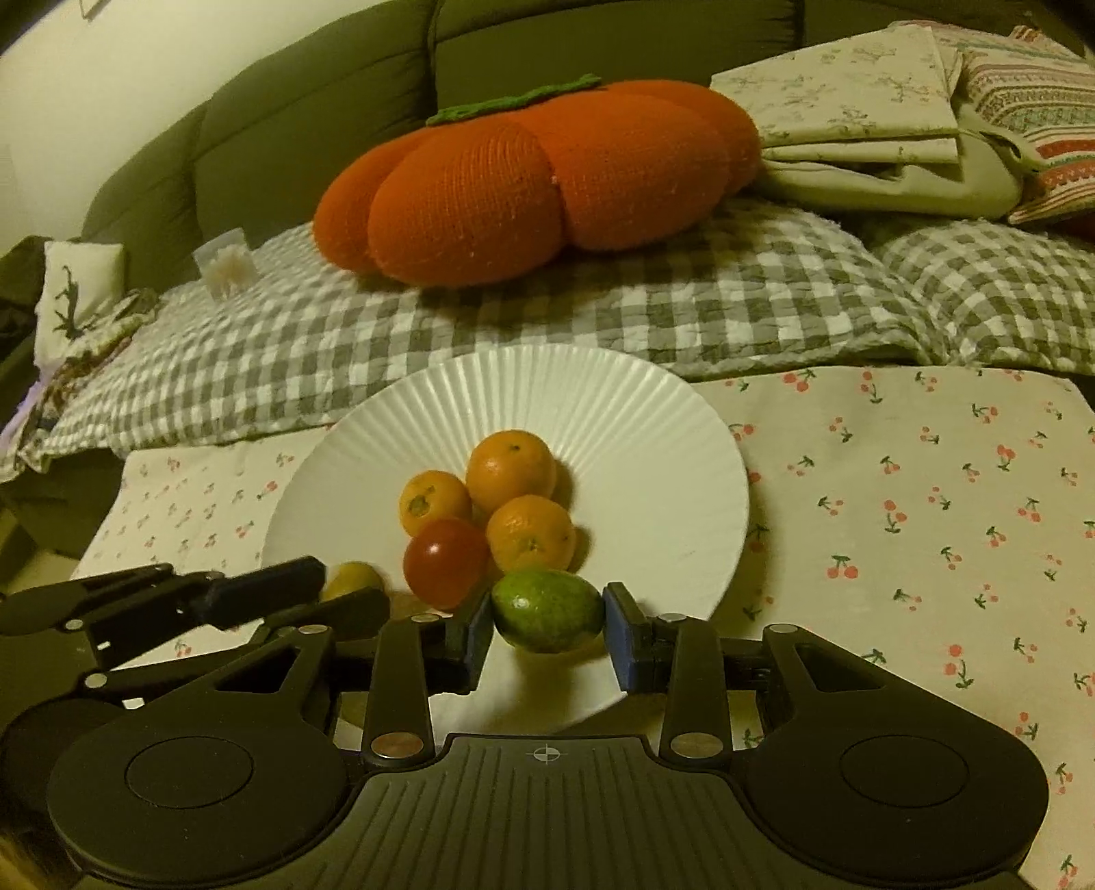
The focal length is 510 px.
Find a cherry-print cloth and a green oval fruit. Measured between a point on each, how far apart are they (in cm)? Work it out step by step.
Cherry-print cloth: at (924, 479), depth ~ 20.0 cm
Green oval fruit: at (547, 610), depth ~ 12.7 cm
Offset across the image ~ 18.6 cm
Depth offset = 20.0 - 12.7 = 7.3 cm
Distance = sqrt(offset across the image**2 + depth offset**2) = sqrt(18.6**2 + 7.3**2) = 20.0 cm
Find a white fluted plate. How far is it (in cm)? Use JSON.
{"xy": [615, 403], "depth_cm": 24.6}
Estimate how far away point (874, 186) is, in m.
0.319
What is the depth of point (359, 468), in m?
0.250
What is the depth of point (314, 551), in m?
0.215
